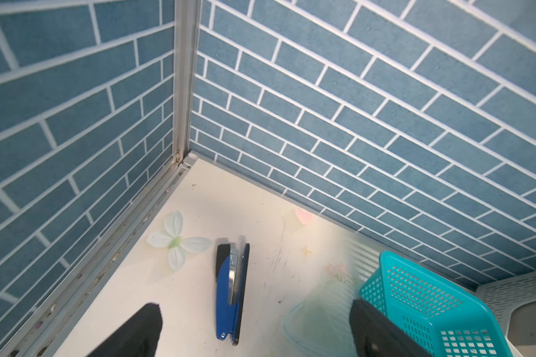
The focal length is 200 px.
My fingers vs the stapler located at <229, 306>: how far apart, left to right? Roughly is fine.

Something like 4 centimetres left.

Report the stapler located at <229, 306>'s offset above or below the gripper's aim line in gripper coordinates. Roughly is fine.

It's 22 centimetres down in the gripper's frame.

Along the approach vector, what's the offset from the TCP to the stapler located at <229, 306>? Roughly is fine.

Around 15 centimetres to go.

